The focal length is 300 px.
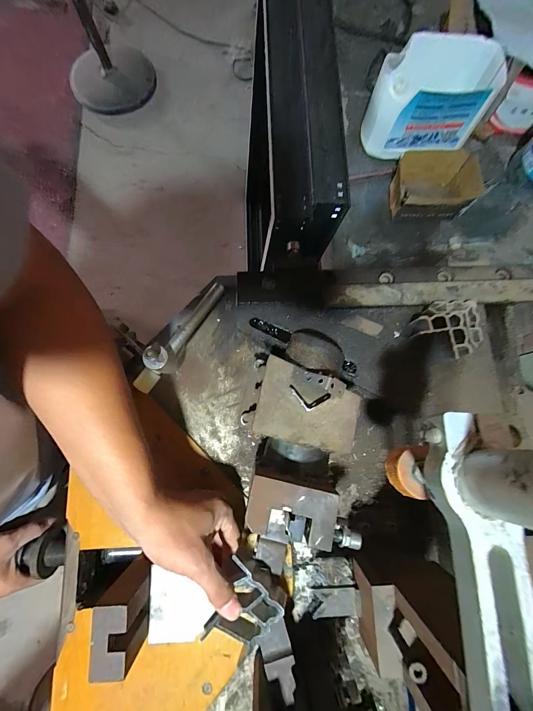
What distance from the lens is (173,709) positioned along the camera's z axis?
34.1 cm

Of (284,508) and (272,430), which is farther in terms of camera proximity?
(272,430)

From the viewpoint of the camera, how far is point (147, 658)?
0.347 meters

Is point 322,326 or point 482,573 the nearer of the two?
point 482,573

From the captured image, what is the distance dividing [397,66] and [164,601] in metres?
0.860

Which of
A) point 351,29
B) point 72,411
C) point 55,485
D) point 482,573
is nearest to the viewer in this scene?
point 482,573

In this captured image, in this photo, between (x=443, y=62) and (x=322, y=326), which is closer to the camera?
(x=322, y=326)

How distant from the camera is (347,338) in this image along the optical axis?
38.2 centimetres

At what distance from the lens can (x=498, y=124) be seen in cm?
62.1

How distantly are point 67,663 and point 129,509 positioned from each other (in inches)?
9.96

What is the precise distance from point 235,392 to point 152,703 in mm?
360

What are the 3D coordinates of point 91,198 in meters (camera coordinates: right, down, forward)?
(-0.862, -0.772, 1.492)

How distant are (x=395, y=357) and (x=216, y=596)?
0.316m

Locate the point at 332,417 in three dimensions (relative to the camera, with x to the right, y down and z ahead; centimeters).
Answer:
(6.9, 6.5, 31.7)

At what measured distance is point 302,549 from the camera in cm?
37.6

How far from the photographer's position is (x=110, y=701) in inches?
13.43

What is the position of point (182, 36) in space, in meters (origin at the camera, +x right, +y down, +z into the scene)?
(-0.459, -1.734, 1.649)

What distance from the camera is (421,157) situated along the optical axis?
1.915ft

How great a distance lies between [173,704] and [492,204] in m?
0.938

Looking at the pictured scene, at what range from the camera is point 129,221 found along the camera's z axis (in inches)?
59.03

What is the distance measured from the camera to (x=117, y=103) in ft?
5.203

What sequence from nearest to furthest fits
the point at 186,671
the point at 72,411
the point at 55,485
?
1. the point at 72,411
2. the point at 186,671
3. the point at 55,485

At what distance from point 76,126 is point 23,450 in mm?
1974
